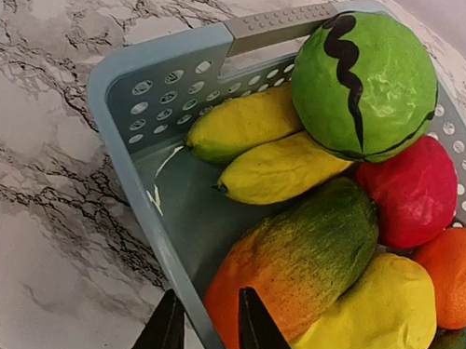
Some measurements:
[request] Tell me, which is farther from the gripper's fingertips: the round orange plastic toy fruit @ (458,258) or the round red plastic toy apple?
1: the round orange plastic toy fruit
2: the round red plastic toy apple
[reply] 1
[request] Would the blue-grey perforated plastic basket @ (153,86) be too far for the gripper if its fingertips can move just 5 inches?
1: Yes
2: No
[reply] 2
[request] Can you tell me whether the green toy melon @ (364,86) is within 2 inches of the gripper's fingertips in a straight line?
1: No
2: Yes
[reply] 1
